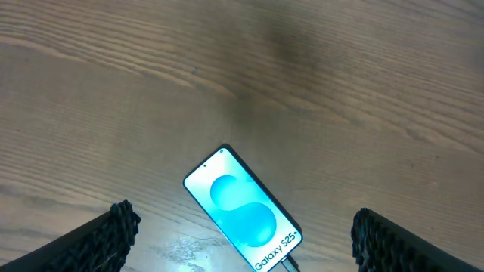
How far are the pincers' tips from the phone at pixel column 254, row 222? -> approx. 226 mm
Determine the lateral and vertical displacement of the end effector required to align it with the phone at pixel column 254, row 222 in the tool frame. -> 14 mm right and 161 mm down
